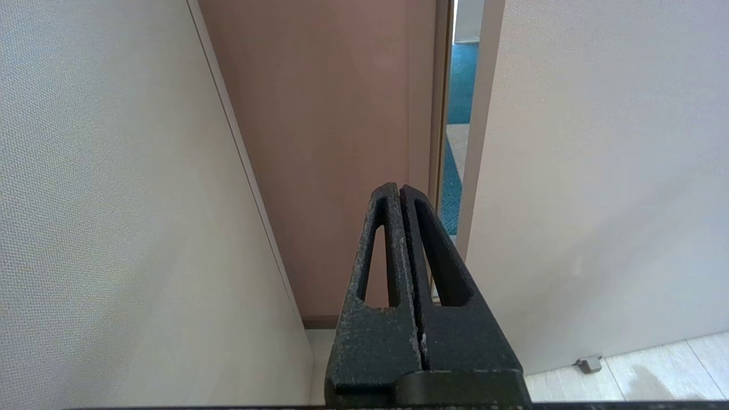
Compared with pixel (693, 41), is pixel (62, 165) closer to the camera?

yes

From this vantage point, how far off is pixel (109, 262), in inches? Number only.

11.6

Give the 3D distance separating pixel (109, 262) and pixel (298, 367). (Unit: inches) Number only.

22.3

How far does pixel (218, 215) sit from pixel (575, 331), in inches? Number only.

27.5

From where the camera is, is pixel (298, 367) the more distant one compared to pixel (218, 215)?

yes

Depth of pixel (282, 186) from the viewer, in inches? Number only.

28.0

